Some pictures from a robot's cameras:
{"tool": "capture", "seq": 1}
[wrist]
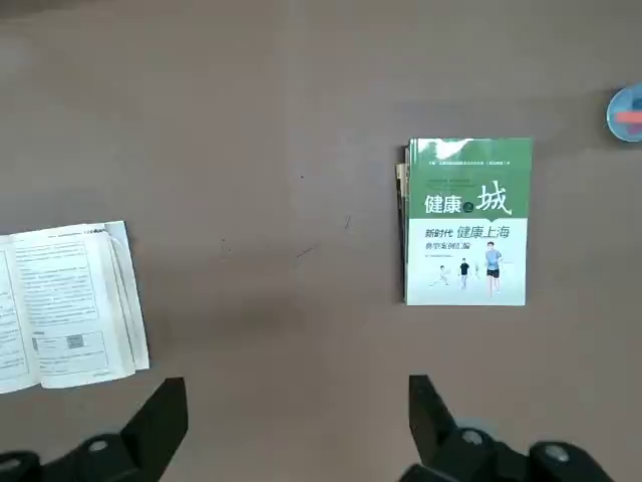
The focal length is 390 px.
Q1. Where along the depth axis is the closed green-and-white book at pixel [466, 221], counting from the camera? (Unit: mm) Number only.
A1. 557

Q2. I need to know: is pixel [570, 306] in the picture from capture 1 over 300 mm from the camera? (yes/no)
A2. yes

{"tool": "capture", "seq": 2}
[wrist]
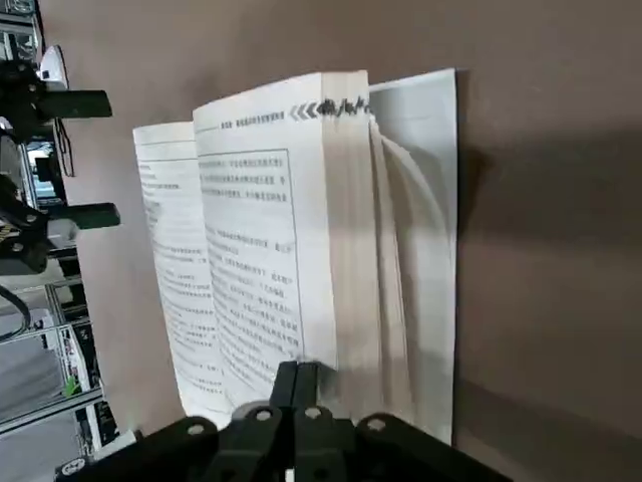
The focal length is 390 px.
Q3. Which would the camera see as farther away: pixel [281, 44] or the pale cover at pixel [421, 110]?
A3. pixel [281, 44]

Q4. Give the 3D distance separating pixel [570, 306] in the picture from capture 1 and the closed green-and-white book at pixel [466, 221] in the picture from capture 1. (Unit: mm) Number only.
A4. 232

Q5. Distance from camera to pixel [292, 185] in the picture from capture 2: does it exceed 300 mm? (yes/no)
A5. no

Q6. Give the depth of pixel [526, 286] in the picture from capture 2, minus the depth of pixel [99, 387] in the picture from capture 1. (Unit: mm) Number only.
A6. -505

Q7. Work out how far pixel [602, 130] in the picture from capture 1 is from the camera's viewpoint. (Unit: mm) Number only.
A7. 579

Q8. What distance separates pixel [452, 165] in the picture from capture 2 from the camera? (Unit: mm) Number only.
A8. 133

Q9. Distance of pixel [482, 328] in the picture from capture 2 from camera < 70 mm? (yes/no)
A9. no

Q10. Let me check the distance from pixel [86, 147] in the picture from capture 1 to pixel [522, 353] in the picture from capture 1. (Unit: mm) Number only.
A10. 752

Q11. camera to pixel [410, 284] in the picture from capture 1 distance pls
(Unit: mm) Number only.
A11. 573

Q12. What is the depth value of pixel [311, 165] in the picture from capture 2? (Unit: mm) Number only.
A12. 137

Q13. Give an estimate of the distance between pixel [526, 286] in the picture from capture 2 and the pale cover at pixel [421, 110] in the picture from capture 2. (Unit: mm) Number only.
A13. 69

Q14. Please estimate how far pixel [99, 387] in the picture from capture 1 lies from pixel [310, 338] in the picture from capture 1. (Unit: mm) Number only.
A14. 354

